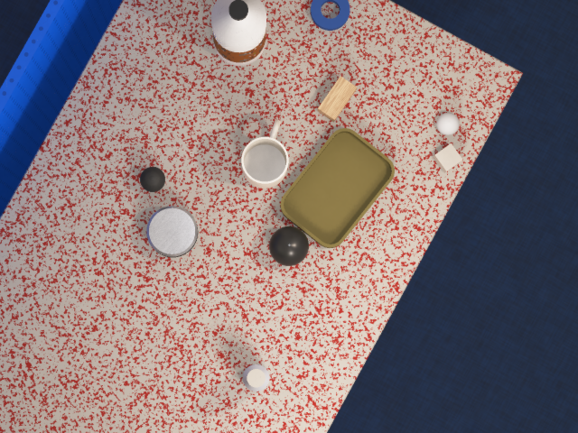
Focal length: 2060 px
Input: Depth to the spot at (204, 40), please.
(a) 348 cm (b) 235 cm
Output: (a) 348 cm
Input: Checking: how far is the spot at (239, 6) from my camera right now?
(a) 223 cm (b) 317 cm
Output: (b) 317 cm
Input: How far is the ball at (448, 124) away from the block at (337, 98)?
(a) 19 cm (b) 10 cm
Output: (a) 19 cm
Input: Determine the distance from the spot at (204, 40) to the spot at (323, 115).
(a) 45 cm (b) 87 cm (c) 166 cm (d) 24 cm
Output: (d) 24 cm
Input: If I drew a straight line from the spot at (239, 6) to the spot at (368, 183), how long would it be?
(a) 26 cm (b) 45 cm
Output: (b) 45 cm
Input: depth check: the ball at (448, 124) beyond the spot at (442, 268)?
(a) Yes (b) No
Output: (b) No
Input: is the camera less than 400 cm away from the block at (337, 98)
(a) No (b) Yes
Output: (b) Yes
